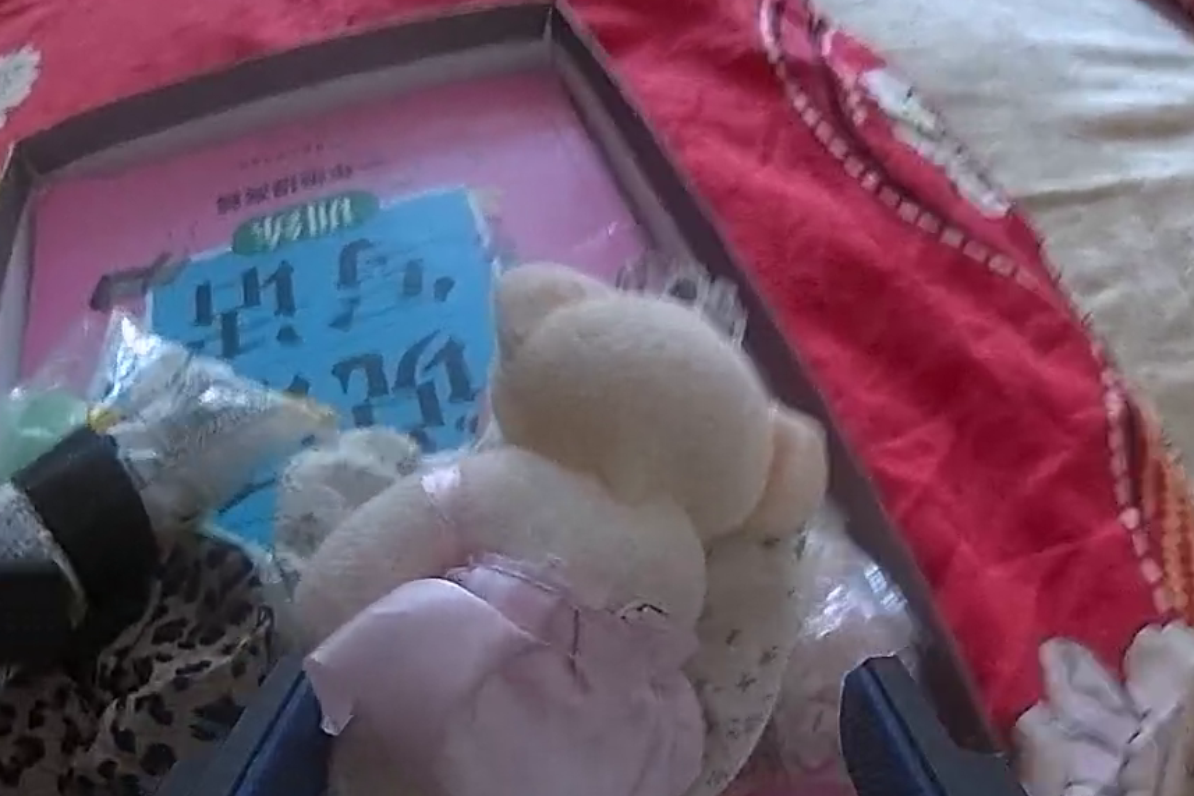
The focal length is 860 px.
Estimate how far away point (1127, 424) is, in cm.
21.8
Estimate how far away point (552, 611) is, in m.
0.112
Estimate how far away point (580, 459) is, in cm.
12.3
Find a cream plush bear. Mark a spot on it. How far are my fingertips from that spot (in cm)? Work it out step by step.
Where the fingertips would meet: pixel (605, 681), depth: about 12.9 cm
Cream plush bear: pixel (502, 623), depth: about 10.8 cm
Forward = object depth - fingertip depth = 10.8 - 12.9 = -2.1 cm
Right of the fingertips: about -1.3 cm
Down from the fingertips: about -1.3 cm
Distance = sqrt(forward^2 + right^2 + down^2) = sqrt((-2.1)^2 + (-1.3)^2 + (-1.3)^2) = 2.8 cm
